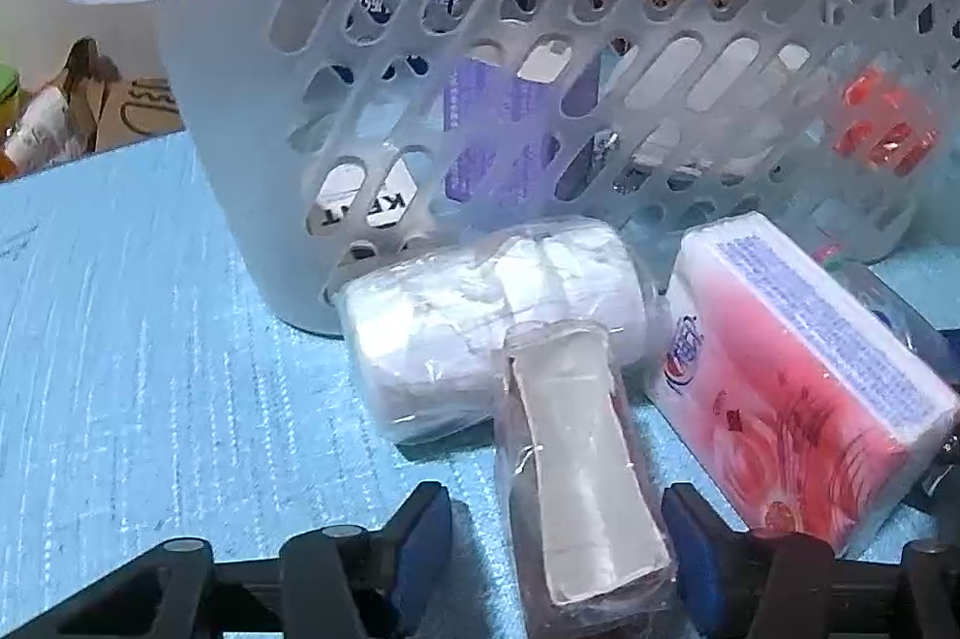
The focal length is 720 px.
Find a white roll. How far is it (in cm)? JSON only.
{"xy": [427, 323], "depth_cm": 16.0}
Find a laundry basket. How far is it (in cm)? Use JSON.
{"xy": [438, 30], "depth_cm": 14.3}
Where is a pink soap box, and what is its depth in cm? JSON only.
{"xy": [798, 402], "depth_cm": 14.0}
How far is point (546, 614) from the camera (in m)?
0.113
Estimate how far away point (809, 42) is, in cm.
16.7
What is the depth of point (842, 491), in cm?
13.3
